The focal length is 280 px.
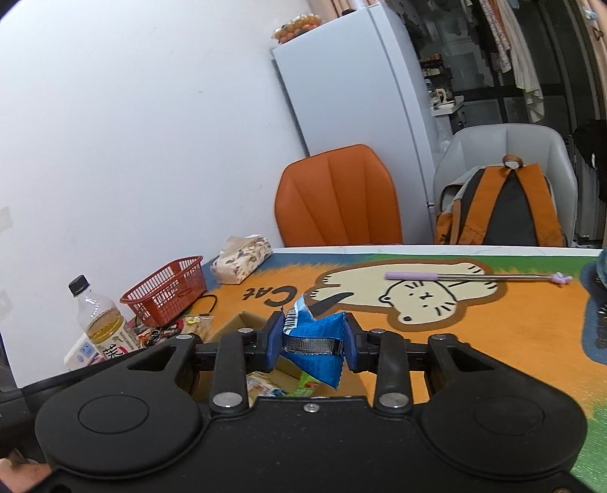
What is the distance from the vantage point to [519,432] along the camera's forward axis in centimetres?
3.6

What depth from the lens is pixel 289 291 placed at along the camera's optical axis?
54.6cm

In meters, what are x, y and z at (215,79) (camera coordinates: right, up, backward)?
(-0.356, 0.628, -0.868)

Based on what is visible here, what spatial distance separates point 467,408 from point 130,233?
33.09 inches

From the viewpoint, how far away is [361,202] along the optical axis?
107.5 centimetres

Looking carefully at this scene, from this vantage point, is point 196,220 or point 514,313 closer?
point 514,313

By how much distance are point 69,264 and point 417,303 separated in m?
0.798

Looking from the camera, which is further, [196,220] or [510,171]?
[196,220]

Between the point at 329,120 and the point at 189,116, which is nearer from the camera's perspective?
the point at 189,116

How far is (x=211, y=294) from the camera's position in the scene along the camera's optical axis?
64.4 cm

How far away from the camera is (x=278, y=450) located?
1.67 inches

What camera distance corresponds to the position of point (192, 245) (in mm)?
846

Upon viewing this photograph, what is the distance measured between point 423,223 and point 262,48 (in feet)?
3.460

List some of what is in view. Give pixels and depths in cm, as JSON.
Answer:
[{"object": "white fridge", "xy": [359, 83], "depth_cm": 95.0}, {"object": "orange chair", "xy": [338, 197], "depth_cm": 111.6}, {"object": "purple-handled stick", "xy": [470, 277], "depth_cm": 38.9}, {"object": "crumpled blue snack packet", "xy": [315, 336], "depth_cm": 12.6}, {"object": "backpack", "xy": [504, 204], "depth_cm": 59.8}]

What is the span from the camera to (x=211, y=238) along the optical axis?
90.4 cm

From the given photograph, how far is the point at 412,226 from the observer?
3.775 feet

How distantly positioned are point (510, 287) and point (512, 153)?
55.4 cm

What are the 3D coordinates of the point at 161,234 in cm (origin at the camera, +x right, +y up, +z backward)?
(-44.8, 4.5, -76.4)
